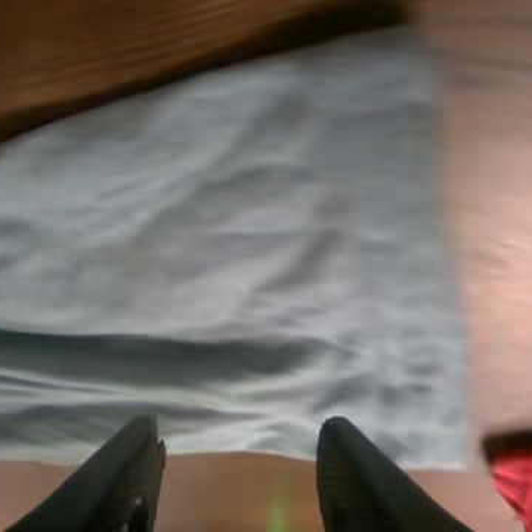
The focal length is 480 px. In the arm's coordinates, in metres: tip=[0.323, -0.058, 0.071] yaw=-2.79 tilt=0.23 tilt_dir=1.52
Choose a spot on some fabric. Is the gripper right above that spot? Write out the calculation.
Fabric: at (172, 263)
Spot straight below the gripper: (262, 227)
Error right in the picture ≈ -0.031 m
Error up in the picture ≈ -0.015 m
Picture right, in the arm's axes = (cos(yaw), sin(yaw)) = (cos(-2.79), sin(-2.79)) = (-0.939, -0.344)
Picture up, in the arm's axes = (-sin(yaw), cos(yaw)) = (0.344, -0.939)
Move = error right · picture right + error up · picture up = -0.031 · (-0.939, -0.344) + (-0.015) · (0.344, -0.939) = (0.024, 0.025) m
New position = tip + move = (0.323, -0.058) + (0.024, 0.025) = (0.347, -0.033) m
Distance to move = √(0.024² + 0.025²) = 0.035 m
Lined up (within 0.02 m)? 0.035 ≥ 0.02, so no
